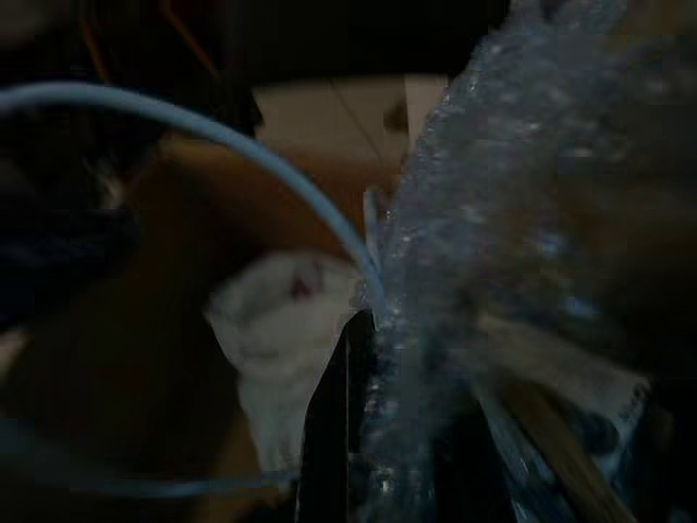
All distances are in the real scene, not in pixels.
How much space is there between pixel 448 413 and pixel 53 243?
0.294 feet

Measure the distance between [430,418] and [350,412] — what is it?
1.3 cm

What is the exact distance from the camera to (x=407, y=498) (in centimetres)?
6.7

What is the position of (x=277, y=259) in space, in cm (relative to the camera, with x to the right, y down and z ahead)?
(-7.3, 0.4, 45.3)

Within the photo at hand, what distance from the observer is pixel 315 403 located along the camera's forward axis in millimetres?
71

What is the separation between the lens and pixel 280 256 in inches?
17.99

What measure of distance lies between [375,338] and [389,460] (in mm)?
20

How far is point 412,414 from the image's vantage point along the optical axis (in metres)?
0.07

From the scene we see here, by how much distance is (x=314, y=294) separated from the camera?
16.77 inches

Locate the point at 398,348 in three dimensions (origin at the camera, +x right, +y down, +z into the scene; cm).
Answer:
(0.9, 1.6, 7.7)

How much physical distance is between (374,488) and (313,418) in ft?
0.05

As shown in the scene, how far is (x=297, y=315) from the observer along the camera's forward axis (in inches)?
16.44

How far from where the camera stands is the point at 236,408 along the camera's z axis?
0.43 metres

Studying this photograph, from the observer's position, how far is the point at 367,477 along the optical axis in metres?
0.07

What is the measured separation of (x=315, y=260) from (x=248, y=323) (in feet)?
0.29

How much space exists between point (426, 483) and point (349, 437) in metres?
0.01

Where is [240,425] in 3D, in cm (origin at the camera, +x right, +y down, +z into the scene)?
(-10.4, 16.2, 42.2)

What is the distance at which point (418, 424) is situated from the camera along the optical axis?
71 millimetres
